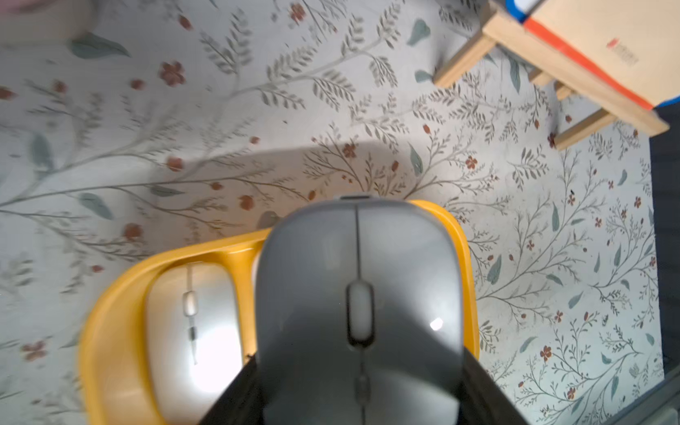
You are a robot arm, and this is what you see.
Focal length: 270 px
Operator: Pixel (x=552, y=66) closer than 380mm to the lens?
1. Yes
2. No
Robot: 1
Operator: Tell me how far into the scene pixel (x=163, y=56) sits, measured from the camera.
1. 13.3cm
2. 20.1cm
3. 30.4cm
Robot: 2
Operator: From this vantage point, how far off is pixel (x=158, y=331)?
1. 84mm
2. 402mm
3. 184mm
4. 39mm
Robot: 3
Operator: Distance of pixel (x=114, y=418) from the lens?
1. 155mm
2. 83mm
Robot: 1
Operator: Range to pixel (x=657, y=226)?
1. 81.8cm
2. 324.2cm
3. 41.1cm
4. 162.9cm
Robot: 3
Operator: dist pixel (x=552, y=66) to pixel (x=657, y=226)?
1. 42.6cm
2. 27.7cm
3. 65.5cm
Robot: 1
